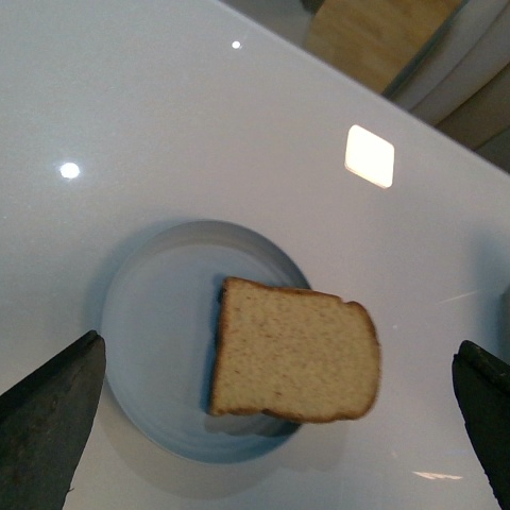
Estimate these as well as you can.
how much do we shift the wrist sideways to center the fingers on the bread at (292, 352)
Measure in inches.
right 1.4 inches

Along the direction of approach, how far does the bread at (292, 352) lie ahead of the tips? Measure in inches.
7.5 inches

